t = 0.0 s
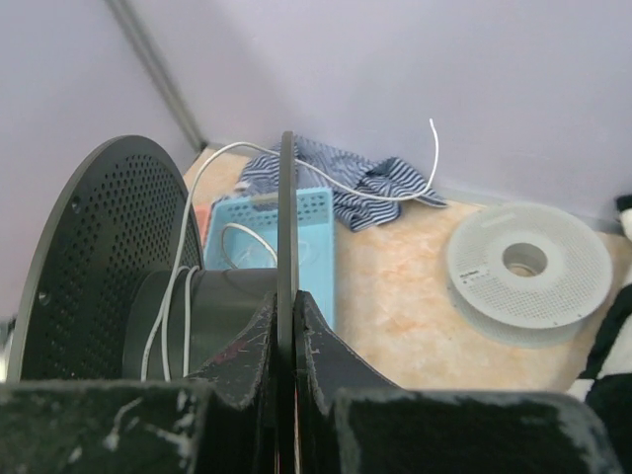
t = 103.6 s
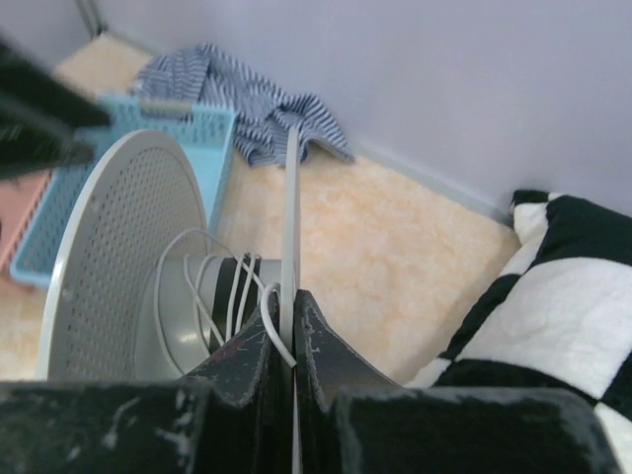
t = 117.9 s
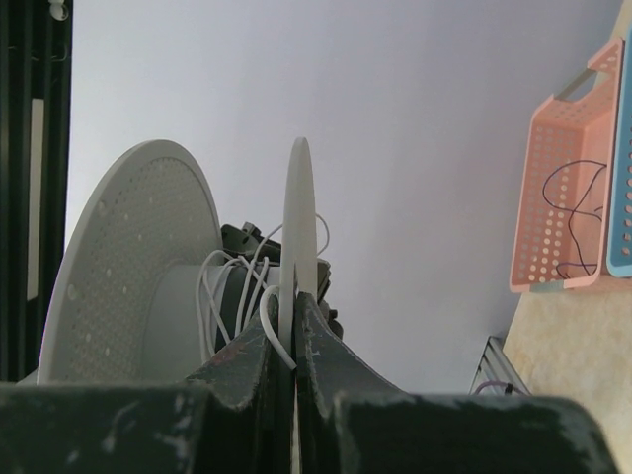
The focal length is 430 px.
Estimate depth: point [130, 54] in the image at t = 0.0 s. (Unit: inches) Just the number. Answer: 32.0
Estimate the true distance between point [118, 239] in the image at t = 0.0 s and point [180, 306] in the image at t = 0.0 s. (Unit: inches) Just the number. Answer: 1.4
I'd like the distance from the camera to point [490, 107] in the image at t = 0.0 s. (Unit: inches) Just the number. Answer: 24.5
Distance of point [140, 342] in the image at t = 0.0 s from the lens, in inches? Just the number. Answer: 6.2
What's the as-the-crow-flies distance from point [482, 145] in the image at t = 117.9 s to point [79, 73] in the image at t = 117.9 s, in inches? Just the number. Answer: 30.5
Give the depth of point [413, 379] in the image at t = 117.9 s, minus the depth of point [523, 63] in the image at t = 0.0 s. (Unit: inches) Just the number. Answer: 14.4
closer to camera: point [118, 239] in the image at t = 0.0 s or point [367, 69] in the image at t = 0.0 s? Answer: point [118, 239] in the image at t = 0.0 s
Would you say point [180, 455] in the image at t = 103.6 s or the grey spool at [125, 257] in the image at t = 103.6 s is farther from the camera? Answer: grey spool at [125, 257] in the image at t = 103.6 s
